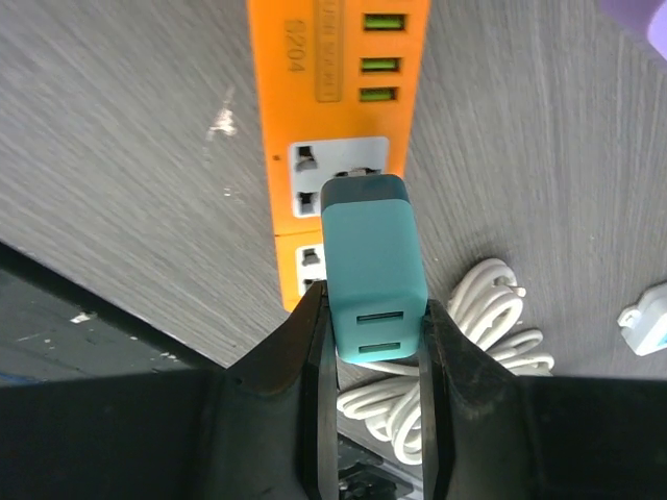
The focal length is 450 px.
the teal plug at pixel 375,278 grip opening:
2.6 cm
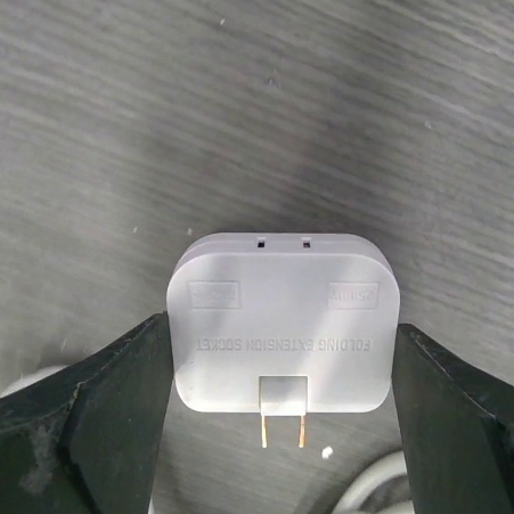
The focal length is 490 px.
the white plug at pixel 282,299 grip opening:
6.2 cm
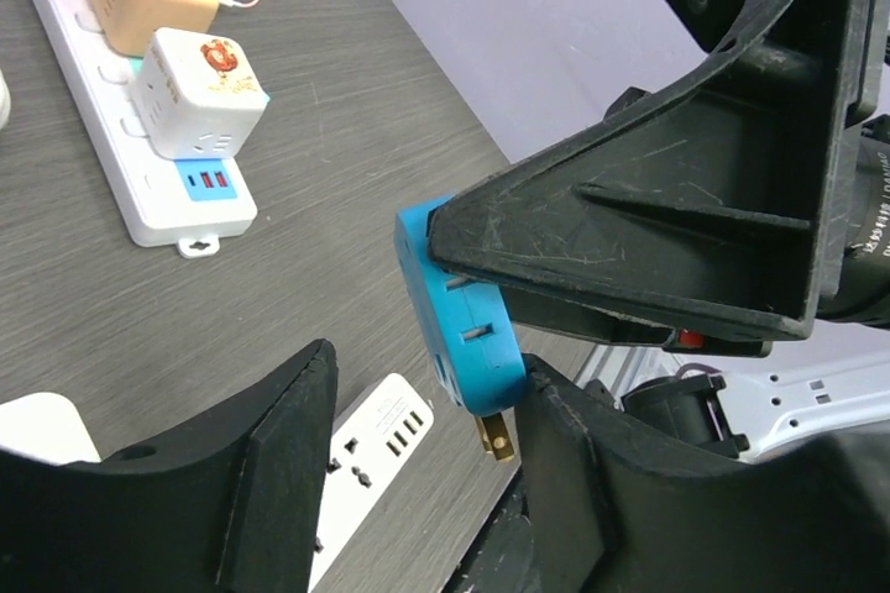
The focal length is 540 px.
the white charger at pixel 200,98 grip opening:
8.5 cm
